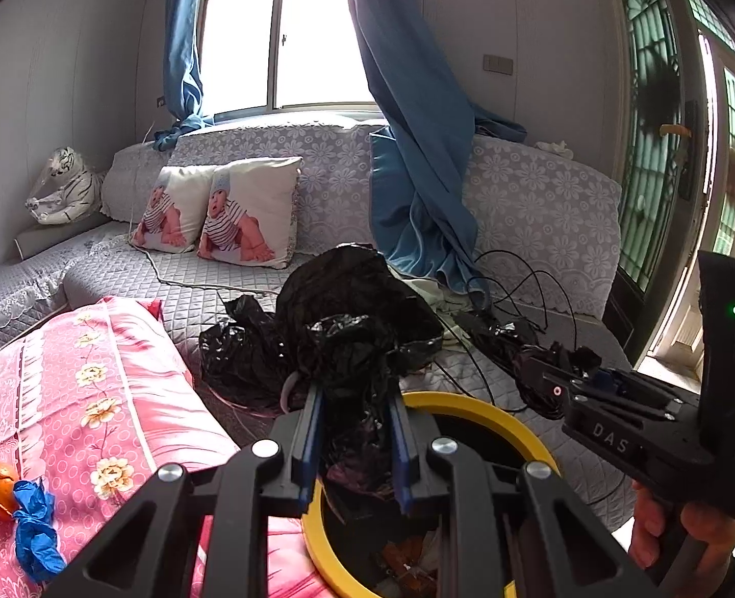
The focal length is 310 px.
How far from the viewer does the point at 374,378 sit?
0.353 ft

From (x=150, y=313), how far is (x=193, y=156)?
3.376 feet

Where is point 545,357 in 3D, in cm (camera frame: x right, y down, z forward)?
(11.7, 3.7, 18.0)

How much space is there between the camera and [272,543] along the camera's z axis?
0.608ft

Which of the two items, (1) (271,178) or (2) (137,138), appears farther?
(2) (137,138)

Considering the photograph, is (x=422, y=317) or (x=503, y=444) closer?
(x=422, y=317)

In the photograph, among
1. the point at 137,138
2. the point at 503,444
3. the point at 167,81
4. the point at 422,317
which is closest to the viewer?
the point at 422,317

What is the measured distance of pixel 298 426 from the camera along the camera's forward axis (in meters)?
0.085

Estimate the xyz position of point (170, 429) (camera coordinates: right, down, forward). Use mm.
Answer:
(-206, 135, 261)

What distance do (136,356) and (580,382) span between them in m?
0.489

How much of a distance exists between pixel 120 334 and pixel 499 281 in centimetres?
93.9

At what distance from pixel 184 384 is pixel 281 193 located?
29.36 inches

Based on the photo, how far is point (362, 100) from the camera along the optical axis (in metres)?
1.373

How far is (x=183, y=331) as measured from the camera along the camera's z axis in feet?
1.984

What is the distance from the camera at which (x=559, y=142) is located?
0.948 metres

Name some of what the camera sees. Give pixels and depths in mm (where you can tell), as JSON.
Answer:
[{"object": "yellow-rimmed trash bin", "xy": [484, 413], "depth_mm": 344}, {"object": "pink floral bedspread", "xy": [96, 402], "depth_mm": 241}, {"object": "blue scrap", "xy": [32, 525]}, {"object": "crumpled black plastic bag", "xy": [346, 321], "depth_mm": 117}]

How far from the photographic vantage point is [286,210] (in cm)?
97.1

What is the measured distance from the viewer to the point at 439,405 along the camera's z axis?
35.5 cm
